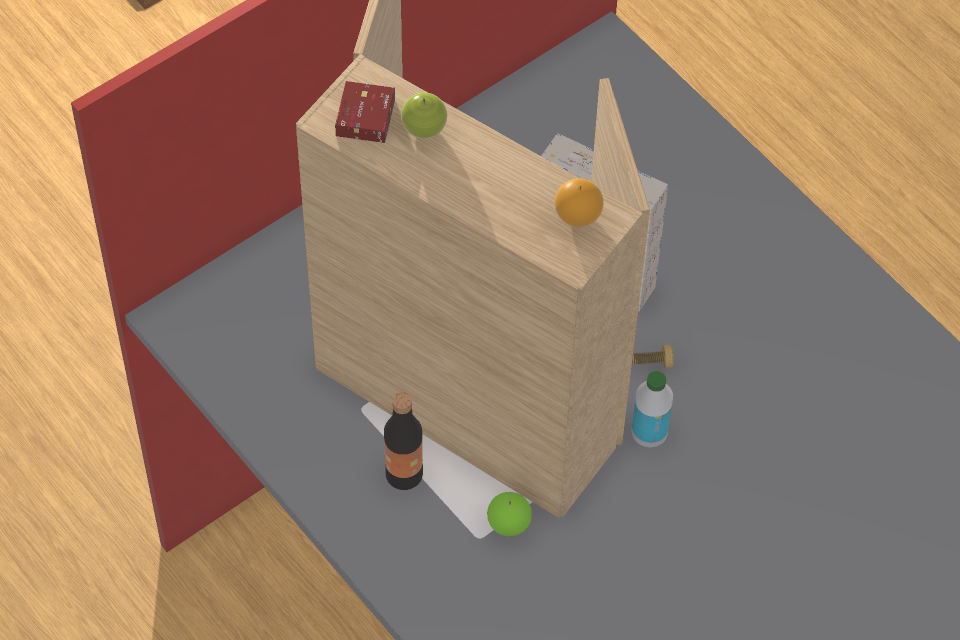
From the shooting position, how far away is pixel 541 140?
443.1 centimetres

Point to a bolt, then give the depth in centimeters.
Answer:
[656, 357], 416.4 centimeters

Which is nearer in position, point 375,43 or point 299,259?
point 375,43

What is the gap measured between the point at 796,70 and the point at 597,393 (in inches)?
77.31

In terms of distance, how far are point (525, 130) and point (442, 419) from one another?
2.168ft

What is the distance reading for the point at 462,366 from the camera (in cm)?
384.6

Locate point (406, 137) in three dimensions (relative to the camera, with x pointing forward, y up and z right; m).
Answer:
(3.605, 0.260, -0.105)

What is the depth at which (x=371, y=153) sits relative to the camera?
11.776 ft

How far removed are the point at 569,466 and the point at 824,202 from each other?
1686 mm

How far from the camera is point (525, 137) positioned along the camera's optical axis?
443.4 centimetres

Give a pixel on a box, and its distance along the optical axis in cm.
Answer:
(365, 112), 359.3 cm

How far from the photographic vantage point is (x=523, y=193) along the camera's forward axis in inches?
139.96

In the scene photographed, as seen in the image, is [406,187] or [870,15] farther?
[870,15]

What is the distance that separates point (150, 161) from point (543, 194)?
2.397ft

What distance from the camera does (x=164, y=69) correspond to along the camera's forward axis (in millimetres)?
3812

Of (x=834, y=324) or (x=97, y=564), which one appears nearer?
(x=834, y=324)

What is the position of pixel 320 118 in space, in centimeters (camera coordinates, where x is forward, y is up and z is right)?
(362.2, 28.9, -22.8)

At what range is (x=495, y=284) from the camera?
359.8cm

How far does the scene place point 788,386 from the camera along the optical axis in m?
4.165
